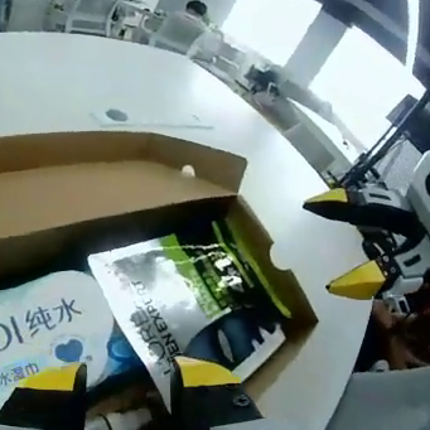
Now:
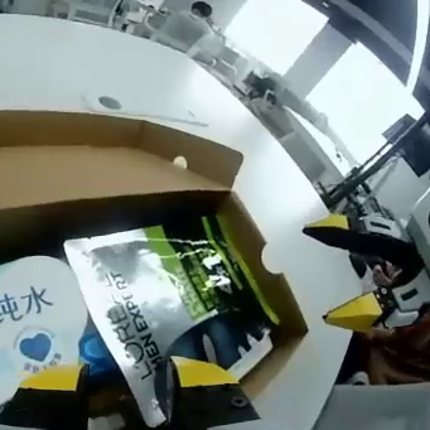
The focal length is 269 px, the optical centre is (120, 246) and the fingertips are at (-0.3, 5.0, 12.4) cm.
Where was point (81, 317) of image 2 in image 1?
[108, 322]
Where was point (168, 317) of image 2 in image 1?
[185, 318]
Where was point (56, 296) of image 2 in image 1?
[84, 306]
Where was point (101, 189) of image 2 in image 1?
[116, 206]
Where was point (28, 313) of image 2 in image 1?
[60, 322]
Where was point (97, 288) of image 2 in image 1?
[120, 295]
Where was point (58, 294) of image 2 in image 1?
[86, 303]
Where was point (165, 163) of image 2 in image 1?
[174, 172]
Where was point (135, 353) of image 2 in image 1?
[157, 351]
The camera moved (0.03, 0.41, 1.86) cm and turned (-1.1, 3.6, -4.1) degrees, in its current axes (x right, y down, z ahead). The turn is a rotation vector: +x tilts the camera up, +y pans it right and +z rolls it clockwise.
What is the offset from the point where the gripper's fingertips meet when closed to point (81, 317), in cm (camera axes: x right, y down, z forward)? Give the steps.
In image 1: (108, 322)
Lens distortion: small
Without the rotation = (108, 322) rotated by (1.1, -3.6, 4.1) degrees = (86, 315)
Disparity in x = 86 - 81 = 5 px, too small to triangulate
Depth by eye ~ 14.0 cm
Right of the camera = (x - centre x) * depth / focal length = (81 - 120) * 14.0 / 269 = -2.0 cm
Down from the camera = (y - centre y) * depth / focal length = (317 - 246) * 14.0 / 269 = 3.7 cm
From the fingertips = (right, down, depth) - fingertips = (-2.0, 3.7, 14.0) - (-0.3, 5.0, 12.4) = (-1.7, -1.3, 1.6) cm
Between the fingers? no
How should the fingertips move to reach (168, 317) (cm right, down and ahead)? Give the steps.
In image 1: (185, 318)
Lens distortion: small
Without the rotation = (185, 318) rotated by (1.1, -3.6, 4.1) degrees = (162, 315)
Disparity in x = 162 - 168 = -6 px, too small to triangulate
Depth by eye ~ 16.1 cm
Right of the camera ~ 3.0 cm
Down from the camera ~ 4.4 cm
From the fingertips = (right, down, depth) - fingertips = (3.0, 4.4, 16.1) - (-0.3, 5.0, 12.4) = (3.3, -0.6, 3.7) cm
Between the fingers? no
